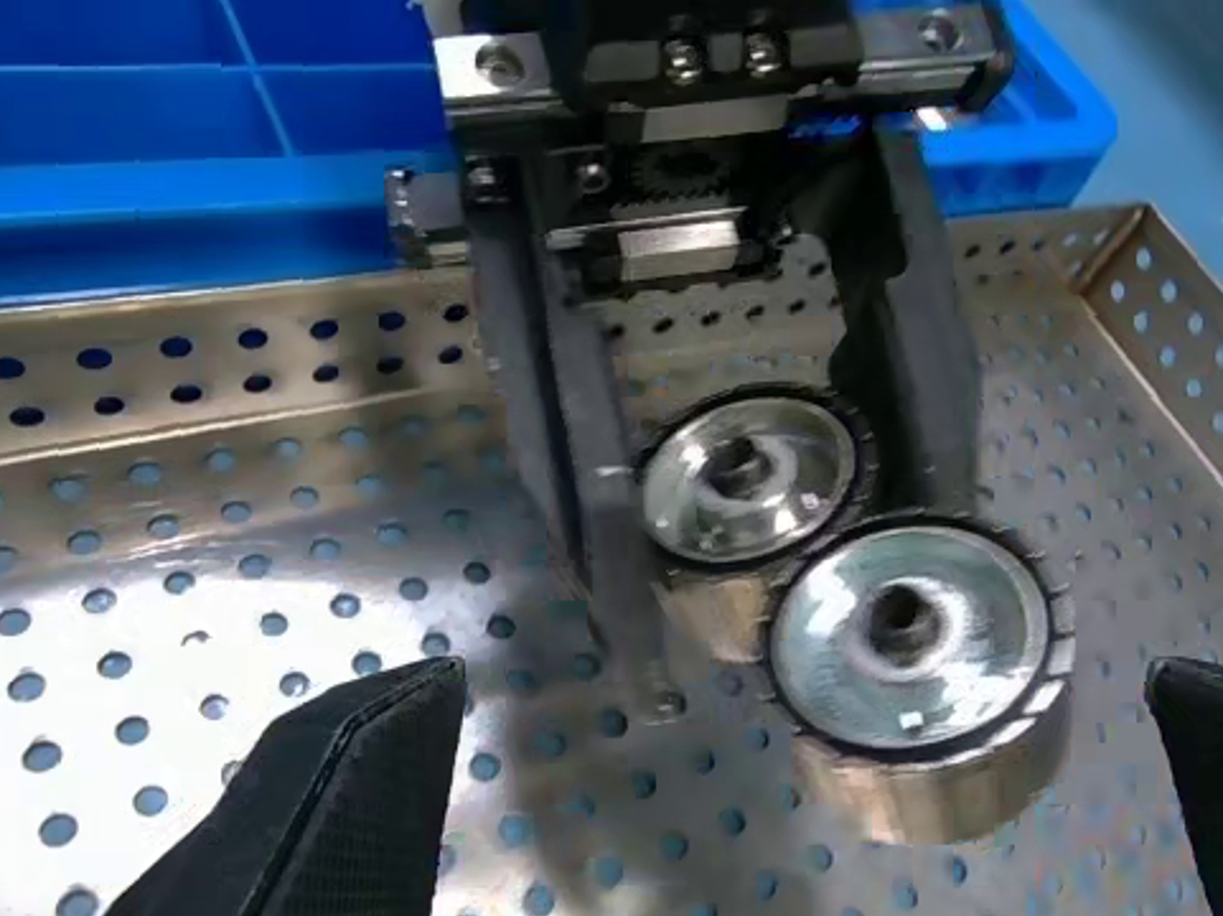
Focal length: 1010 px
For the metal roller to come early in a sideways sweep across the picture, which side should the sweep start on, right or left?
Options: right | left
right

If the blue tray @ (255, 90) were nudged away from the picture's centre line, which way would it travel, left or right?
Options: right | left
left

